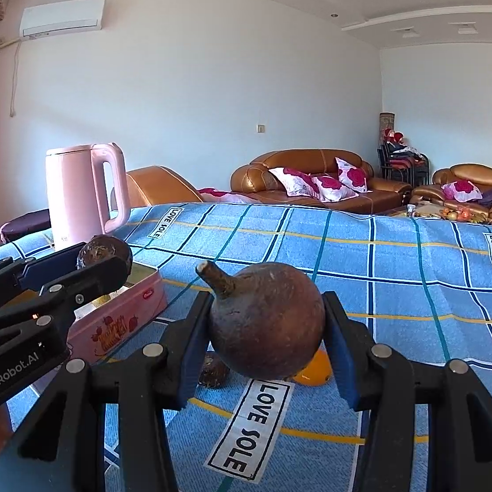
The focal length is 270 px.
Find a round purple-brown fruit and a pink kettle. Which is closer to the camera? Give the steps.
Round purple-brown fruit: pixel (267, 313), depth ≈ 8.9 cm
Pink kettle: pixel (78, 203), depth ≈ 41.8 cm
Compare the depths: 8.9 < 41.8
Closer to the camera: round purple-brown fruit
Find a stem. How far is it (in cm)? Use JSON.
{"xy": [208, 270], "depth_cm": 9.0}
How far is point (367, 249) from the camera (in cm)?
39.7
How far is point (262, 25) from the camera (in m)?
2.533
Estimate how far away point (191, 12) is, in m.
2.043
